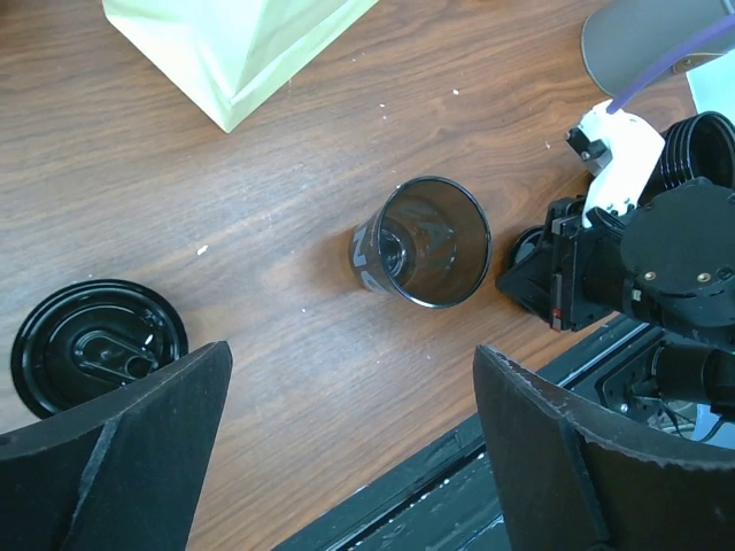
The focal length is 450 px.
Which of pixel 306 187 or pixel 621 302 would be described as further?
pixel 306 187

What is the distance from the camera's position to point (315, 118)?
367 millimetres

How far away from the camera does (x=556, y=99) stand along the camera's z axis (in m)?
0.481

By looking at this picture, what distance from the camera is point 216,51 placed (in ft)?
0.843

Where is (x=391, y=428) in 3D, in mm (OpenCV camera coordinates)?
(14, 128, 381)

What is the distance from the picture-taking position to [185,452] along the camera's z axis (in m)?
0.112

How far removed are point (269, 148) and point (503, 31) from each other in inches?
11.16

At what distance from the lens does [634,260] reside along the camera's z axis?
228mm

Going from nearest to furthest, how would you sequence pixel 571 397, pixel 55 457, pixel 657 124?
pixel 55 457 < pixel 571 397 < pixel 657 124

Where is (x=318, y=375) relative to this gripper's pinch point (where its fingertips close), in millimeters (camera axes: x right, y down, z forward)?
(-37, 53, 209)

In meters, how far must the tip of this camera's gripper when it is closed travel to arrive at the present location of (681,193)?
0.188

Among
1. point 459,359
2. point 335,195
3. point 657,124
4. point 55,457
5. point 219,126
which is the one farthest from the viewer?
point 657,124

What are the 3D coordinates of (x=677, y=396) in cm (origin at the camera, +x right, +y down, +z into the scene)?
(32.7, 12.7, 47.8)

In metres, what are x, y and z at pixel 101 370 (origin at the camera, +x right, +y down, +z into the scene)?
(-0.163, 0.054, 0.264)

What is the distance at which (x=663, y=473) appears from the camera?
54 millimetres

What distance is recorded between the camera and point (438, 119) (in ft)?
1.367

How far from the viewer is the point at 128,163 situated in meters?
0.309

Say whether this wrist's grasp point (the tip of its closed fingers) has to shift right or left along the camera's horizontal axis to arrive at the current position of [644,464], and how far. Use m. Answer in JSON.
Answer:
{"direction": "right", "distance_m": 0.044}

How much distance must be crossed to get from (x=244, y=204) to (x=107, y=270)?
104mm

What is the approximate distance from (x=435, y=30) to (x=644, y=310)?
1.024 ft

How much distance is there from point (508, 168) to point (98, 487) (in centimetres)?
43.9

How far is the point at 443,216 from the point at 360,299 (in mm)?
97

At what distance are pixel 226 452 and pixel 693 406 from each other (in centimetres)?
51.7

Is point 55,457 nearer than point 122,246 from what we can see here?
Yes

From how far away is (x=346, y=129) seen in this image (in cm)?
37.8

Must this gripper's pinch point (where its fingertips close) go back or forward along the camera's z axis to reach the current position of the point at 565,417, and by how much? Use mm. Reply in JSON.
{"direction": "back", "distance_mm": 61}
